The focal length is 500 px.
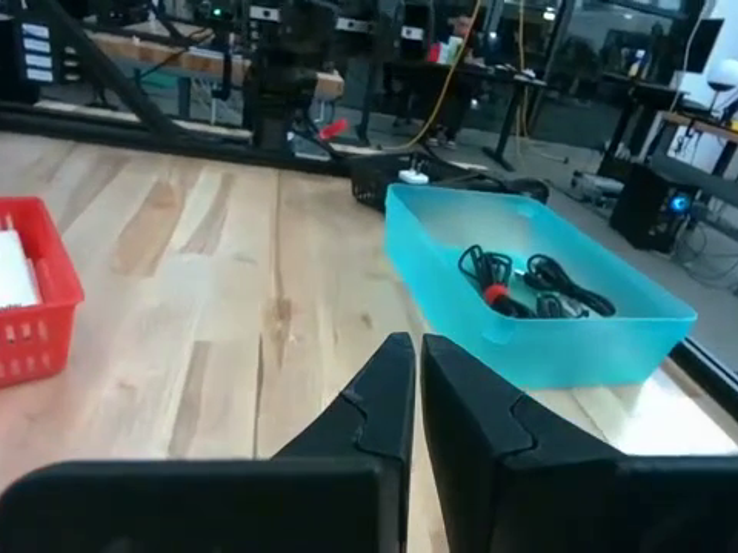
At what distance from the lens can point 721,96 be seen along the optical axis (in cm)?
334.5

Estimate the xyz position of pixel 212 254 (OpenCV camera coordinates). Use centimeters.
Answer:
(-14.1, -2.0, 45.6)

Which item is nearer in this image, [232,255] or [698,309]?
[232,255]

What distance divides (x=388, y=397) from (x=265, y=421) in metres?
0.232

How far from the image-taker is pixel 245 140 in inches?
28.31

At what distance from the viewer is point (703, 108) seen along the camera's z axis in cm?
341.6

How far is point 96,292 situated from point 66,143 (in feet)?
1.205

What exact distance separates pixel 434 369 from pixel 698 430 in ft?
1.167

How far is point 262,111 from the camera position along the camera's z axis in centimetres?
67.6

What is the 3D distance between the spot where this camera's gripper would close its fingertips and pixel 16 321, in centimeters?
24.0

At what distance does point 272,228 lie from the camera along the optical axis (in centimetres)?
52.6

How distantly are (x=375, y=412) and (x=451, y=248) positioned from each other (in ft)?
1.644

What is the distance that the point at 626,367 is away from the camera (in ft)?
1.208

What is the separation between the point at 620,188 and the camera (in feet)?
12.757

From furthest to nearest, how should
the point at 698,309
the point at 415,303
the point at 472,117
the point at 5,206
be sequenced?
the point at 472,117
the point at 698,309
the point at 415,303
the point at 5,206

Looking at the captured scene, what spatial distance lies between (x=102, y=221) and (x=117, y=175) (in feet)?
0.419

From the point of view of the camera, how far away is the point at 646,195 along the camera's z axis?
129.46 inches

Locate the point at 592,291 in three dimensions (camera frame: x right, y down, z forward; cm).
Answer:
(21.4, 1.4, 47.6)

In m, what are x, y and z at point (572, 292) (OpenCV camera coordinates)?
(0.190, 0.015, 0.464)

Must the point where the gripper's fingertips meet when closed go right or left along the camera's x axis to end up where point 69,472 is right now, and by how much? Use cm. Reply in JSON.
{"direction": "left", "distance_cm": 3.3}

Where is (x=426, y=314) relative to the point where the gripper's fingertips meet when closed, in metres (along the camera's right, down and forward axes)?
(0.036, 0.014, 0.316)

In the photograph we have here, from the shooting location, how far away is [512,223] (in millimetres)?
570

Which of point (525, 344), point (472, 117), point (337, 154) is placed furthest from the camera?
point (472, 117)

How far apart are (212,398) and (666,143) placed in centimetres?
413.4

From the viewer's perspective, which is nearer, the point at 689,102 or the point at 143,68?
the point at 143,68

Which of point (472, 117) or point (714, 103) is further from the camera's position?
point (472, 117)

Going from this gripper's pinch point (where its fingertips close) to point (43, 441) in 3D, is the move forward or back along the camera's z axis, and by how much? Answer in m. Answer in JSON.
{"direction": "forward", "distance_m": 0.141}
